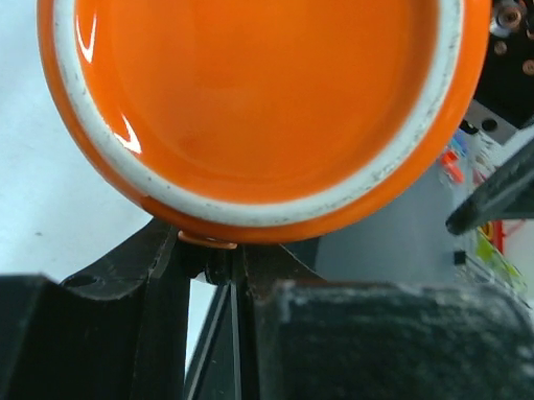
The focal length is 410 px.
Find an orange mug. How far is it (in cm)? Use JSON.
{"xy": [262, 63], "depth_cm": 8.9}
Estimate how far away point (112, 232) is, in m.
0.472
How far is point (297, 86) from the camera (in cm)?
8.9
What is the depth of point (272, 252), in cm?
8.9
